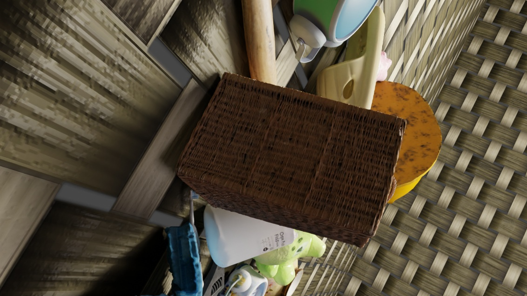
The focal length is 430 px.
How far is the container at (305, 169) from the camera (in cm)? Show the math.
Endpoints: (192, 133), (391, 186)
Actual size ≈ 20.9 cm
Apparent size = √((391 − 192)² + (186 − 133)²) = 206 px
Distance from the camera = focal length × actual size ÷ apparent size = 430 × 20.9 ÷ 206 = 43.6 cm
